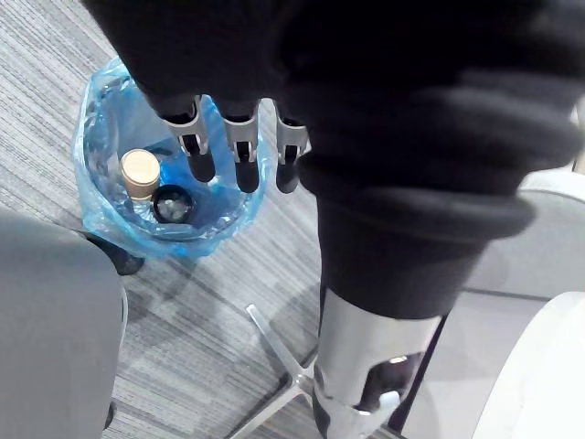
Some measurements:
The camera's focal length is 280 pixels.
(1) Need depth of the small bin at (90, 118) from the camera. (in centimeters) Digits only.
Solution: 28.4
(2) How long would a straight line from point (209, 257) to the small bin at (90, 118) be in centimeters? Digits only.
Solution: 37.5
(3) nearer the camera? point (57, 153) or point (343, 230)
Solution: point (343, 230)
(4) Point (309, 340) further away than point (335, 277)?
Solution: yes
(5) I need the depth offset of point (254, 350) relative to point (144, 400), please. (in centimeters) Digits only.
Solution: 11.4
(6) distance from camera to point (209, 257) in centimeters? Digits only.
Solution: 61.3
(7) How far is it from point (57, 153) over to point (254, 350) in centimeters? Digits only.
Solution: 56.3
